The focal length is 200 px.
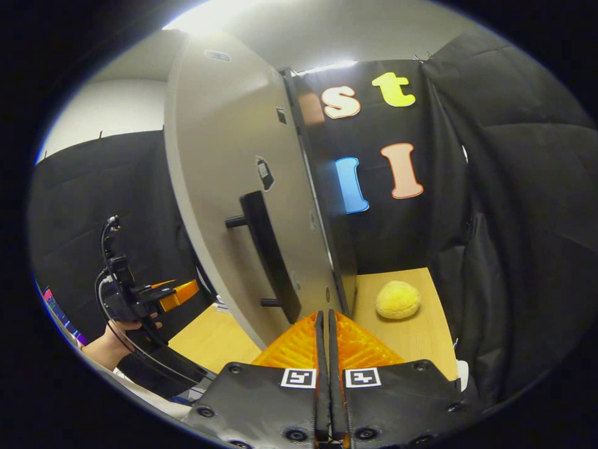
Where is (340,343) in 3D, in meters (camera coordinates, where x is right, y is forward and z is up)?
(0.021, 0.091, -0.077)

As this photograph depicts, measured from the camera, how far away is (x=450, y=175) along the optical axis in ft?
2.31

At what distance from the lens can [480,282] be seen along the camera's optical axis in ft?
1.92

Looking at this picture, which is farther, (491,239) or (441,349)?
(491,239)

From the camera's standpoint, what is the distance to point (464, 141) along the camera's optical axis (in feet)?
1.84

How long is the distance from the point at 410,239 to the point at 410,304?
46.9cm

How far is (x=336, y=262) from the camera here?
499mm

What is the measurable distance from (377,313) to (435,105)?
1132 millimetres

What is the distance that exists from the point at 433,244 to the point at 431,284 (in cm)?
27.6

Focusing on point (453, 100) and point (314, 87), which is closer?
point (453, 100)

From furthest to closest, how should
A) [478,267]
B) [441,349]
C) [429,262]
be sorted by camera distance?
[429,262], [478,267], [441,349]

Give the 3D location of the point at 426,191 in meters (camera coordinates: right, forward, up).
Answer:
(0.618, 0.809, 0.189)

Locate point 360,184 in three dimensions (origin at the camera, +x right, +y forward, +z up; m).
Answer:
(0.299, 0.914, 0.222)

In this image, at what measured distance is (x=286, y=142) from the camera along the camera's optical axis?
13.31 inches

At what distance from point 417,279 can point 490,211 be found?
0.49 metres

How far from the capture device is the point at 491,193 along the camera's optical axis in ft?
1.57

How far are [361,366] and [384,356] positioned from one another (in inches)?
0.58

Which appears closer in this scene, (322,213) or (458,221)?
(322,213)

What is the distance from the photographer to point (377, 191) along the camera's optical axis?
2.938 ft

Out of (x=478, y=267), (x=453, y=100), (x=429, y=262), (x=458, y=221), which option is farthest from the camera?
(x=429, y=262)

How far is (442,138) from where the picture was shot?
0.67 m

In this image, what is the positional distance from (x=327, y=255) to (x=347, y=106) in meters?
0.85

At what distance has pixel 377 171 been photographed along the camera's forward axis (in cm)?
86.6
